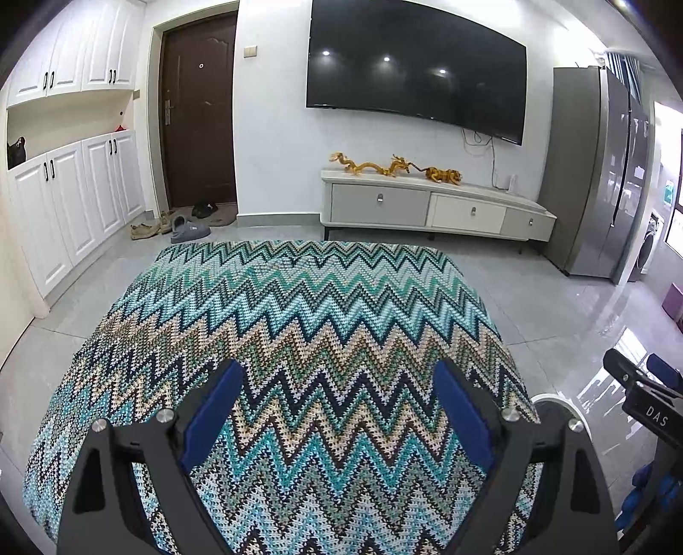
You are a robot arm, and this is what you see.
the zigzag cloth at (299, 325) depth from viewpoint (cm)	31.9
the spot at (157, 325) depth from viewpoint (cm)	29.5
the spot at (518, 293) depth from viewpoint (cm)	125.5
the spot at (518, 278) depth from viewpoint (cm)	139.2
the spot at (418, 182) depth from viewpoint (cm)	144.7
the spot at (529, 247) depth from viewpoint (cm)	182.9
